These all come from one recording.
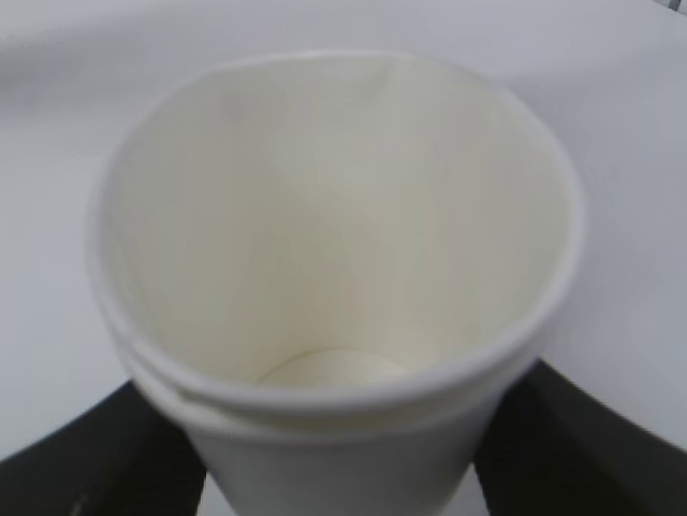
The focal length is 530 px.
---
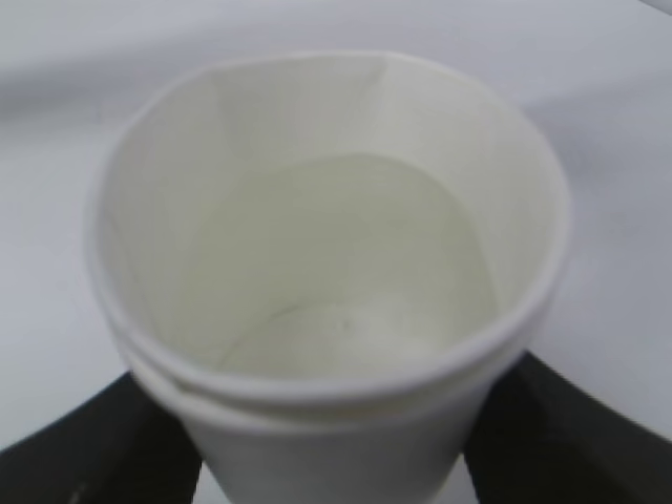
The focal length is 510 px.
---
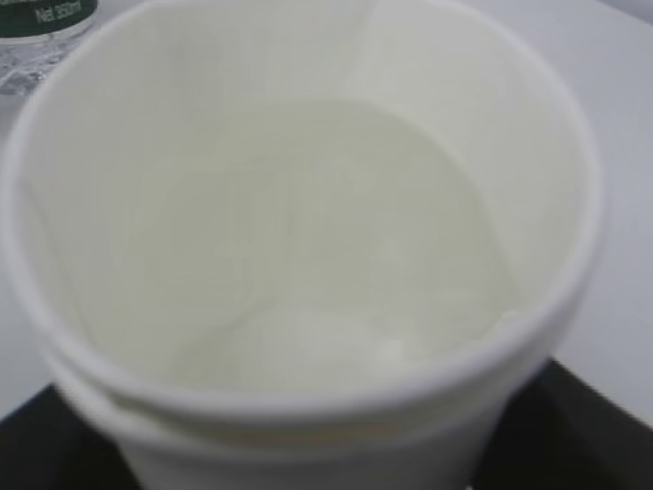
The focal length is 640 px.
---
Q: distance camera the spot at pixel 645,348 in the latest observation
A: About 22.2 cm from the camera.
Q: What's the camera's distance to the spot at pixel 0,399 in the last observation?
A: The spot at pixel 0,399 in the last observation sits about 19.5 cm away.
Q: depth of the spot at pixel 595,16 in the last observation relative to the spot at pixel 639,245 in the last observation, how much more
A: About 13.1 cm further away.
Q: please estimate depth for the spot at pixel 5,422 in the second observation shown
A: Maybe 20.0 cm.
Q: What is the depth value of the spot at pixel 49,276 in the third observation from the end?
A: Approximately 23.8 cm.
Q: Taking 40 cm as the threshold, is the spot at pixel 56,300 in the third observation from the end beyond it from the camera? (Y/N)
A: N.
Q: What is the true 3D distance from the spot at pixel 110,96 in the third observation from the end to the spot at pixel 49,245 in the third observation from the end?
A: approx 13.2 cm
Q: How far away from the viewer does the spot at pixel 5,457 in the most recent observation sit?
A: About 7.4 cm from the camera.
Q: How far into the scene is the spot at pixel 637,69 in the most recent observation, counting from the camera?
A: The spot at pixel 637,69 in the most recent observation sits about 34.8 cm away.
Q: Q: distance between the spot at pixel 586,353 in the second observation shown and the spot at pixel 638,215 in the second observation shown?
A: It comes to 9.4 cm.
